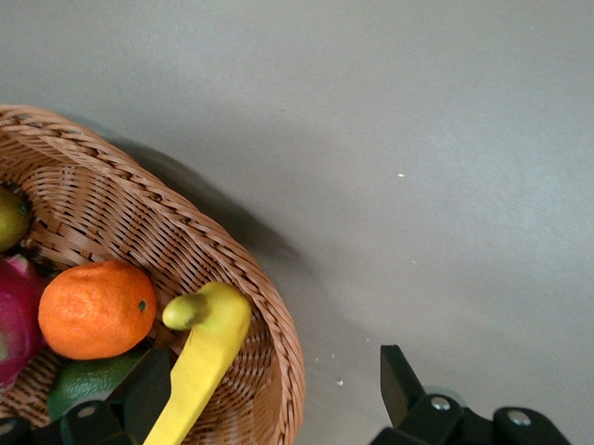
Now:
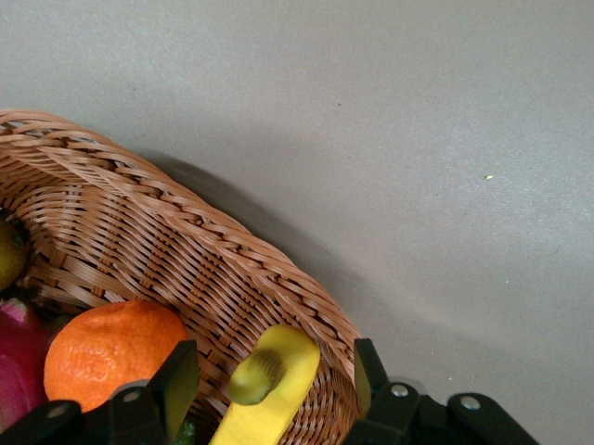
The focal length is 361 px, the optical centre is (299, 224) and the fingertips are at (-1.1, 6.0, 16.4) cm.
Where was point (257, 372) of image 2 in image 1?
[184, 305]
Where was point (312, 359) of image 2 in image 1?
[238, 307]
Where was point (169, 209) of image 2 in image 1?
[136, 188]
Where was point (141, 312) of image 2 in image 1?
[116, 269]
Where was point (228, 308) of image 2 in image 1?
[189, 272]
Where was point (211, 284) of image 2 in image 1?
[176, 252]
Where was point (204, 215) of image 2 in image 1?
[163, 194]
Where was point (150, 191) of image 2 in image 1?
[123, 173]
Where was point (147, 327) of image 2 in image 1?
[119, 280]
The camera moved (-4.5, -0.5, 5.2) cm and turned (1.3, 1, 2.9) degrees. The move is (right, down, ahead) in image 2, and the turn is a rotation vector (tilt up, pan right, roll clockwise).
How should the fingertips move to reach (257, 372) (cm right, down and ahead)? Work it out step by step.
Same point in image 1: (184, 305)
Lens distortion: small
Corrected for the turn = (184, 305) rotated by (-1.3, -1, -2.9) degrees = (181, 320)
Parallax in x = 181 - 257 = -76 px
Pixels from centre = 181 - 299 = -118 px
Depth = (focal length * move right - pixels from centre * move ahead) / parallax = (361 * (-4.5) - (-118) * 5.2) / (-76) = (-1624.5 - (-613.6)) / (-76) = -1010.9 / (-76) = 13.3 cm
Right of the camera = (x - centre x) * depth / focal length = (257 - 299) * 13.3 / 361 = -1.5 cm
Down from the camera = (y - centre y) * depth / focal length = (372 - 224) * 13.3 / 361 = 5.5 cm
From the fingertips = (right, down, depth) - fingertips = (-1.5, 5.5, 13.3) - (-1.1, 6.0, 16.4) = (-0.4, -0.5, -3.1) cm
Between the fingers? maybe
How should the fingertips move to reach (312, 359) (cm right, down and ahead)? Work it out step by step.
Same point in image 1: (238, 307)
Lens distortion: small
Corrected for the turn = (238, 307) rotated by (-1.3, -1, -2.9) degrees = (236, 319)
Parallax in x = 236 - 312 = -76 px
Pixels from centre = 236 - 299 = -63 px
Depth = (focal length * move right - pixels from centre * move ahead) / parallax = (361 * (-4.5) - (-63) * 5.2) / (-76) = (-1624.5 - (-327.6)) / (-76) = -1296.9 / (-76) = 17.1 cm
Right of the camera = (x - centre x) * depth / focal length = (312 - 299) * 17.1 / 361 = 0.6 cm
Down from the camera = (y - centre y) * depth / focal length = (359 - 224) * 17.1 / 361 = 6.4 cm
From the fingertips = (right, down, depth) - fingertips = (0.6, 6.4, 17.1) - (-1.1, 6.0, 16.4) = (1.7, 0.4, 0.7) cm
Between the fingers? maybe
